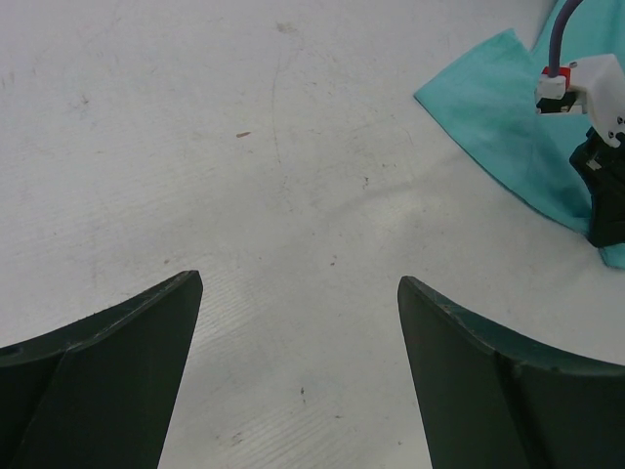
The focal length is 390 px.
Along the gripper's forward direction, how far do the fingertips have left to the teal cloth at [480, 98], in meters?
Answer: 0.293
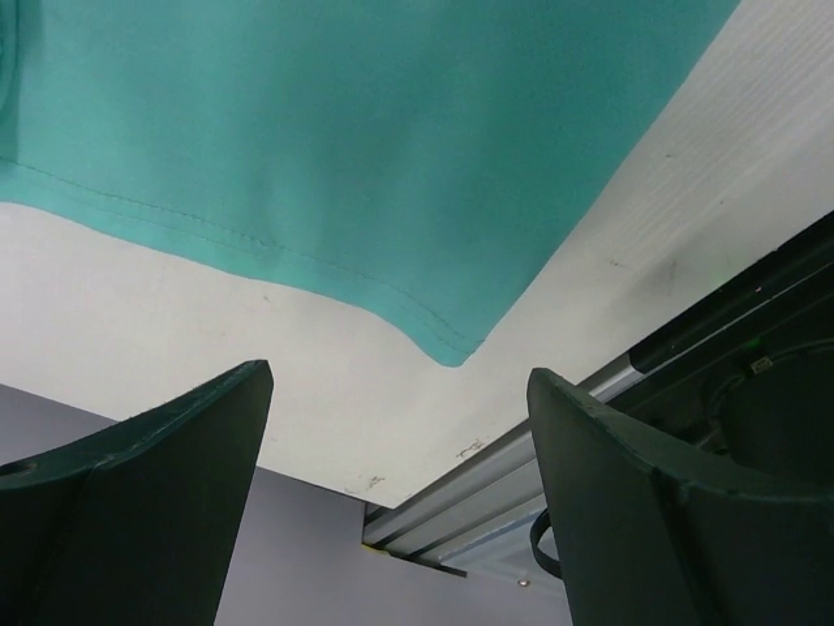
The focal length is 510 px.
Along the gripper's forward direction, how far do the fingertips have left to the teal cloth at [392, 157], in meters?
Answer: 0.044
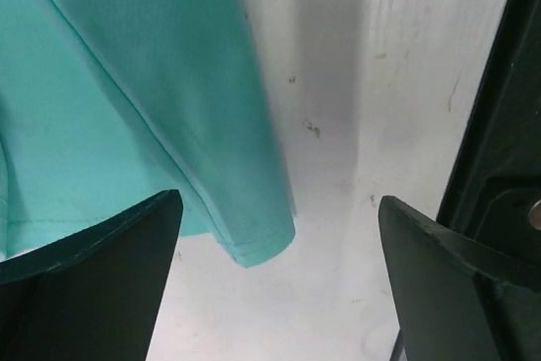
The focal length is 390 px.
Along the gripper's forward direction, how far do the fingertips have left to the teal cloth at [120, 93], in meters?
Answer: 0.026
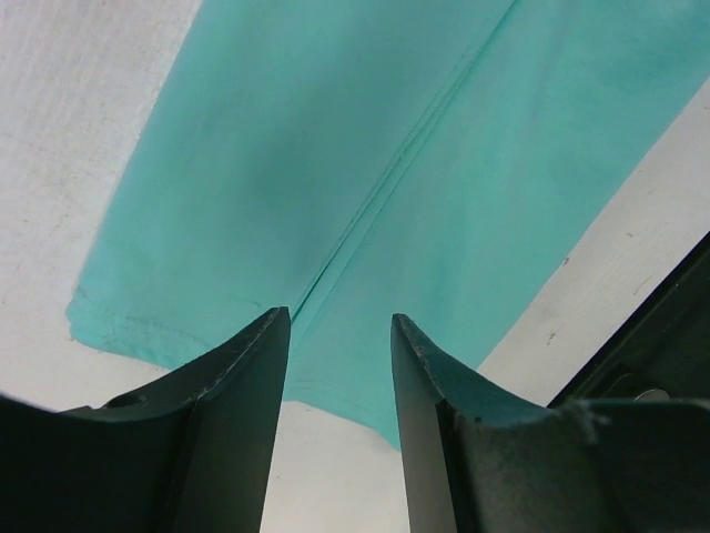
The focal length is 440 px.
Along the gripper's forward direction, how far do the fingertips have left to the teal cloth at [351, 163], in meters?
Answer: 0.094
